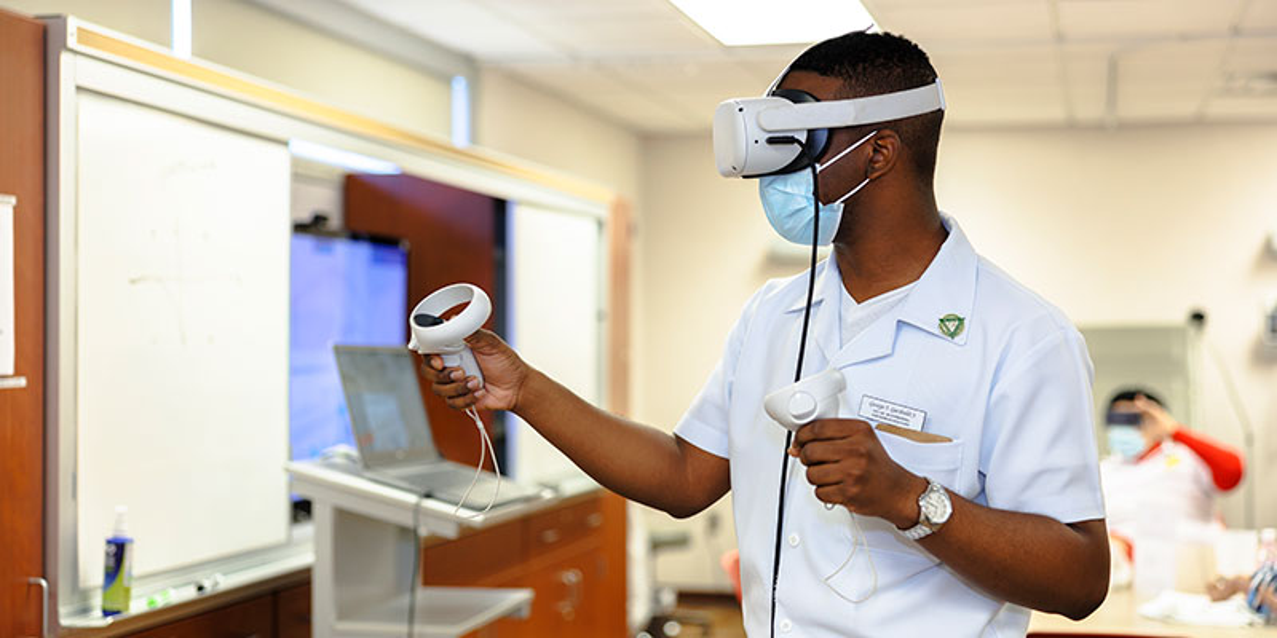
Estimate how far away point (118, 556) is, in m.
2.582
